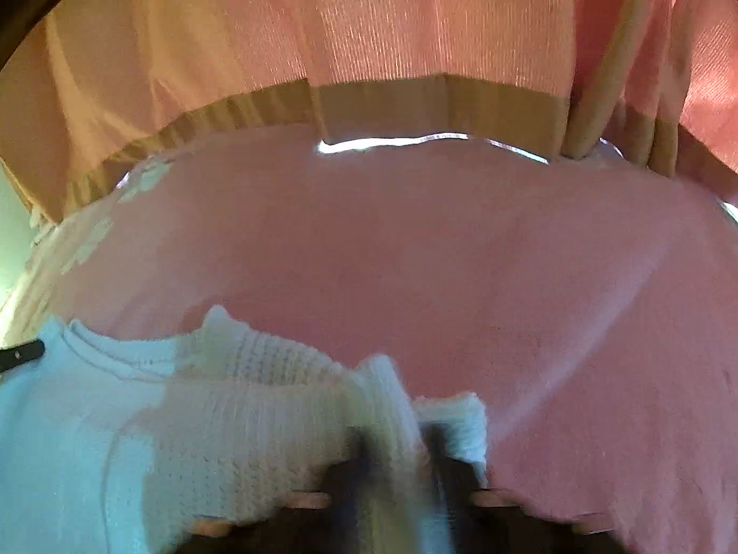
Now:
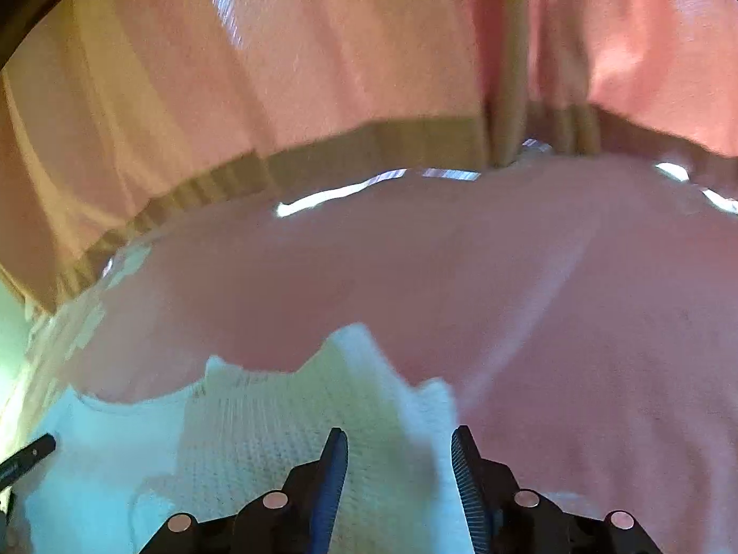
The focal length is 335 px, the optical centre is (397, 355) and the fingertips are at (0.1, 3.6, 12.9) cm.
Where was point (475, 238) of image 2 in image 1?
[537, 228]
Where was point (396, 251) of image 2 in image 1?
[450, 220]
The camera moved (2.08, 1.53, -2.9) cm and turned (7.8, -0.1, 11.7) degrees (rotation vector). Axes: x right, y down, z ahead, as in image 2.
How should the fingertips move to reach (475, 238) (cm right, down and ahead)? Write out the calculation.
In image 1: (537, 228)
Lens distortion: too large to triangulate
Depth by eye ≈ 25.9 cm
Right of the camera ≈ 6.4 cm
Down from the camera ≈ -9.6 cm
Offset = (right, down, depth) − fingertips = (6.4, -9.6, 25.9) − (0.1, 3.6, 12.9) = (6.3, -13.2, 13.0) cm
Between the fingers? no
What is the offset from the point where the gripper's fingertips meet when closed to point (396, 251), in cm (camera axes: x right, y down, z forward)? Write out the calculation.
In image 1: (450, 220)
Lens distortion: small
Corrected for the turn = (450, 220) rotated by (-7.8, 0.1, -11.7) degrees = (425, 263)
Parallax in x = 425 − 396 = 29 px
Pixels from centre = 425 − 397 = 28 px
Depth = (focal length × move right − pixels from centre × move ahead) ÷ parallax = (335 × 2.08 − 28 × (-2.9)) ÷ 29 = (696.8 − (-81.2)) ÷ 29 = 778 ÷ 29 = 26.8 cm
Right of the camera ≈ -0.1 cm
Down from the camera ≈ -8.6 cm
Offset = (right, down, depth) − fingertips = (-0.1, -8.6, 26.8) − (0.1, 3.6, 12.9) = (-0.2, -12.2, 13.9) cm
Between the fingers? no
